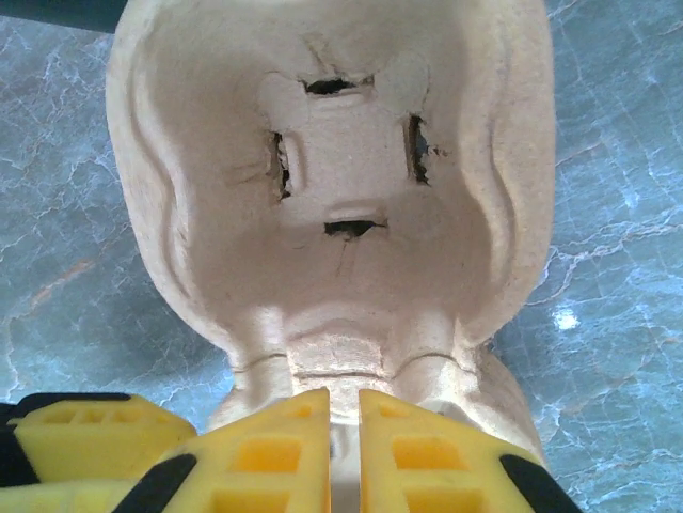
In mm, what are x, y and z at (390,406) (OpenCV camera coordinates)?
(9, 30, 82)

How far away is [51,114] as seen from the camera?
0.642 feet

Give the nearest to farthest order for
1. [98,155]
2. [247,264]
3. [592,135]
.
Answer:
[247,264], [592,135], [98,155]

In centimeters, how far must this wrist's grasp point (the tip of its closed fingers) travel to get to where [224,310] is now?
3.7

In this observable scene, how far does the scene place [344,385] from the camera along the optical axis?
10.2 cm

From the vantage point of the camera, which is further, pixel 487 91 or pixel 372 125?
pixel 372 125

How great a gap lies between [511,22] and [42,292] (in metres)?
0.257

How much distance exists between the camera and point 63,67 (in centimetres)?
18.8

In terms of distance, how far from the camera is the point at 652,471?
179mm

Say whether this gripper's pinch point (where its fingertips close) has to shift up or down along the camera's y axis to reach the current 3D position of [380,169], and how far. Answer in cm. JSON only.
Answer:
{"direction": "up", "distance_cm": 5.9}

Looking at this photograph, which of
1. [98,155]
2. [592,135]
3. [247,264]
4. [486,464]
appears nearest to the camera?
[486,464]

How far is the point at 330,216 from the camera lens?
12.1cm

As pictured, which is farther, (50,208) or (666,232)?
(50,208)

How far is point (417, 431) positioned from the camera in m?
0.072

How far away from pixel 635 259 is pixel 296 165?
134 mm

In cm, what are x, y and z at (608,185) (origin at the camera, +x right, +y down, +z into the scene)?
(9.8, -2.5, 15.3)

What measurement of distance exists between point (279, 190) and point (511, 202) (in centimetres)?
6.5

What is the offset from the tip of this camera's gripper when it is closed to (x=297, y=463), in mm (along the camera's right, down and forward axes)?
(-8, -1, -26)

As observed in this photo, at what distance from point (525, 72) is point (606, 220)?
0.110 meters

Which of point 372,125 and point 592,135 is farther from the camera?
point 592,135

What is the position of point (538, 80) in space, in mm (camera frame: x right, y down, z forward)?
(34, -30, 72)

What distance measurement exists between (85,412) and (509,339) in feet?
0.572

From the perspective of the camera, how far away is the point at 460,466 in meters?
0.066

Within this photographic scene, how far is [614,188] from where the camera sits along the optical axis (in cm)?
15.3

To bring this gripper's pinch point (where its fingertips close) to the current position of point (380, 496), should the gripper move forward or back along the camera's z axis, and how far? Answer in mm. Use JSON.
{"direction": "back", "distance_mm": 38}

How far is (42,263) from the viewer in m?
0.221

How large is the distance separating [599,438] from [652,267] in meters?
0.079
